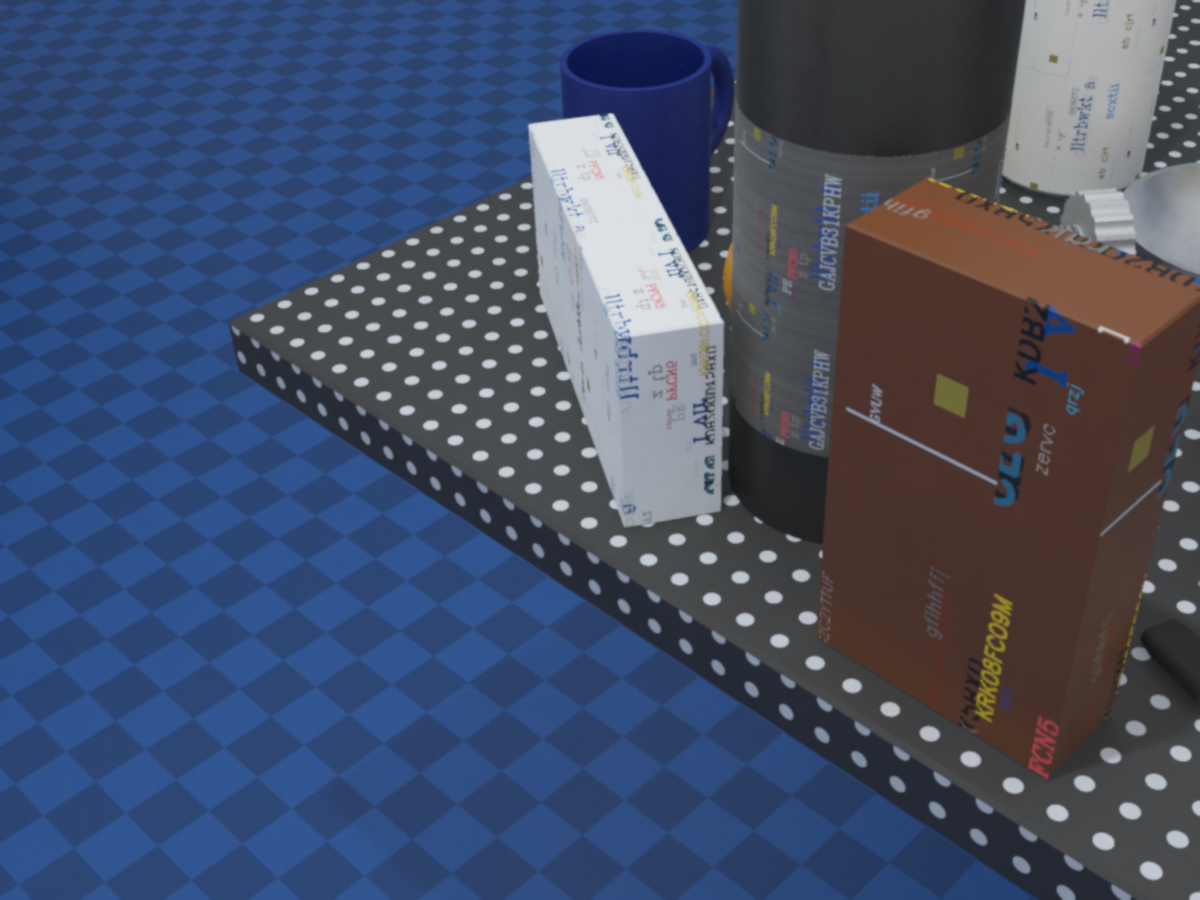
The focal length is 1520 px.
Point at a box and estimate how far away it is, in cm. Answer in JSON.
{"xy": [999, 461], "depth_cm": 41.7}
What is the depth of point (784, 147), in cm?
46.9
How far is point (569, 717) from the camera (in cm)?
136.9
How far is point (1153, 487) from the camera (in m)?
0.42
